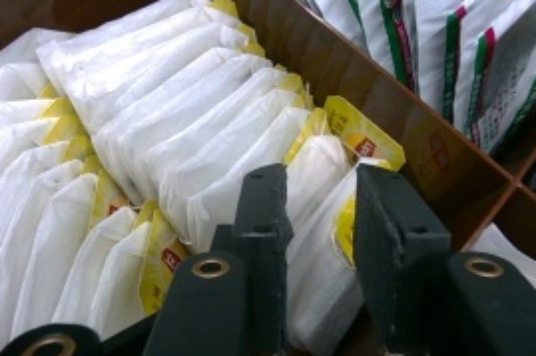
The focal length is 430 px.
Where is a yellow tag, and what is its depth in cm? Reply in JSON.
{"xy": [363, 136], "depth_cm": 13.7}
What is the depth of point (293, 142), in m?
0.127
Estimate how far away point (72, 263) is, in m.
0.103
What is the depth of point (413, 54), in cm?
12.5
